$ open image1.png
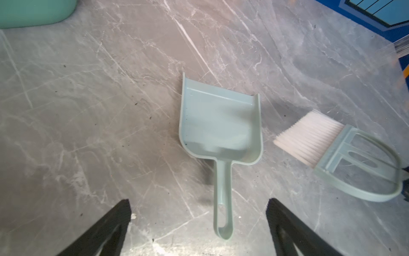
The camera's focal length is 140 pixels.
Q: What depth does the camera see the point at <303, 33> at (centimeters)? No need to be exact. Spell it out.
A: Thirty-four centimetres
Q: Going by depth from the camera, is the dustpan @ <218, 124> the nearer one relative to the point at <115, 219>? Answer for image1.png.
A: No
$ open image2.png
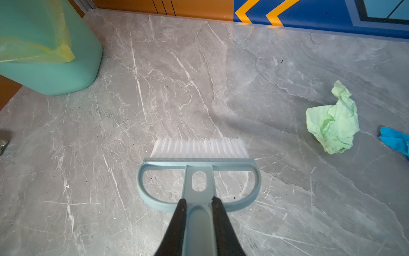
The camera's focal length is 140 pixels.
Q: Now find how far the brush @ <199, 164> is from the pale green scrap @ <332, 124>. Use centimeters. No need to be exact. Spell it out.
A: Twenty-three centimetres
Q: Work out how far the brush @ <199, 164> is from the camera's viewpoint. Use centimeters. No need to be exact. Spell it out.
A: Twelve centimetres
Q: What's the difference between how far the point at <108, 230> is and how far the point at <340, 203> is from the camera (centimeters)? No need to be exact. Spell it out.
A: Five centimetres
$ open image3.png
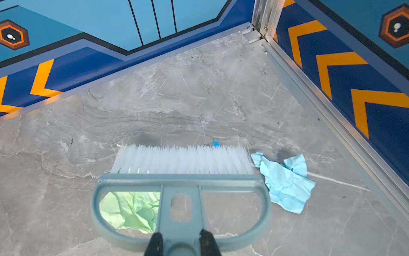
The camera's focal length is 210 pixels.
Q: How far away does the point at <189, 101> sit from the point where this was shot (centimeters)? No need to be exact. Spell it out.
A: Thirty-six centimetres
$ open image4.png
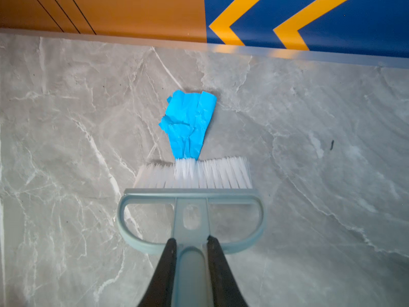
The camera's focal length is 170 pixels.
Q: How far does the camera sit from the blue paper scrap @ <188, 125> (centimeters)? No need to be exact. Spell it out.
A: Eighteen centimetres
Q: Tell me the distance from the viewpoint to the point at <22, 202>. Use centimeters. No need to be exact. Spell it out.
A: Eighteen centimetres
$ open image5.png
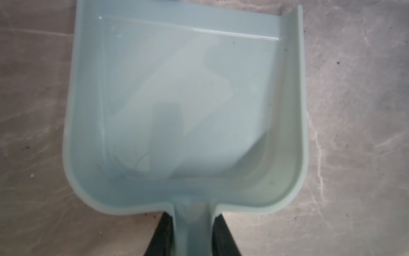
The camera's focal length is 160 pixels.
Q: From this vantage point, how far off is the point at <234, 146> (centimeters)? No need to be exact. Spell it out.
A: Eleven centimetres
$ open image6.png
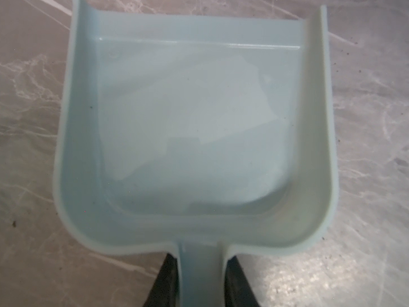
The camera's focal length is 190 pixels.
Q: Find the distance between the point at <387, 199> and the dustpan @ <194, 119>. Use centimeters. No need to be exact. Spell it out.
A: Eleven centimetres
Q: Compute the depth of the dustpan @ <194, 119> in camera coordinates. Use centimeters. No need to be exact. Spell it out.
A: Eleven centimetres
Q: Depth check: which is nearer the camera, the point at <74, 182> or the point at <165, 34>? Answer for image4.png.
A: The point at <74, 182>
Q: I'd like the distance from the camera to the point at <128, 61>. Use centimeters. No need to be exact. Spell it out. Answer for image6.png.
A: Eleven centimetres
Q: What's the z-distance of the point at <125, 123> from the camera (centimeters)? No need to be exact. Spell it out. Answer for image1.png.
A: Eighteen centimetres
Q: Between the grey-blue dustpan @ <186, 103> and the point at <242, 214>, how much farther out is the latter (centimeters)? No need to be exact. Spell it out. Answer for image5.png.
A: Two centimetres
